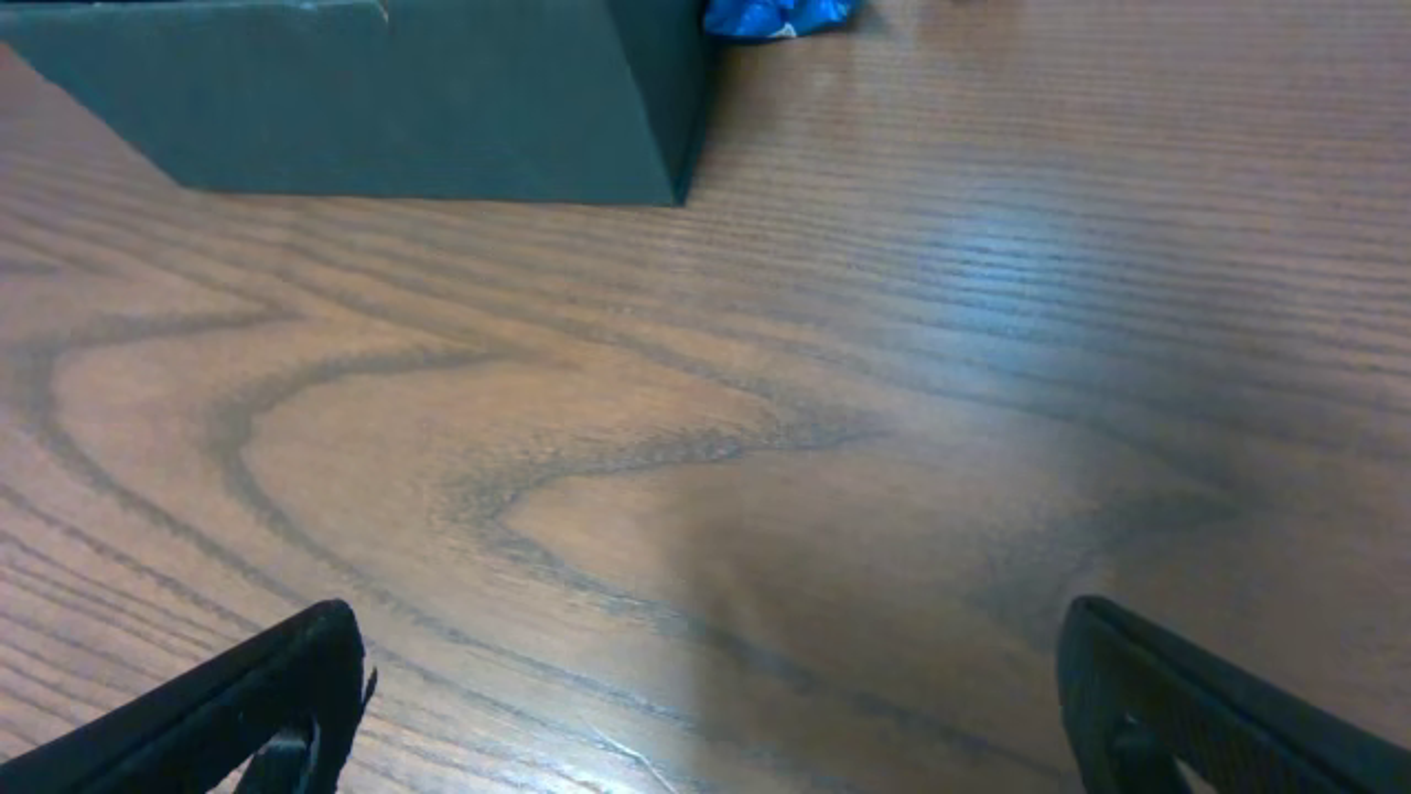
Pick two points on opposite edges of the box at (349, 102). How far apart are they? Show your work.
Physical span ~ 21.2 cm
Edges: (80, 102), (706, 102)
Span in pixels = 706 - 80 = 626 px
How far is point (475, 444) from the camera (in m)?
0.206
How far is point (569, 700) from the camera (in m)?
0.171
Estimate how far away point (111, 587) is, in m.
0.209
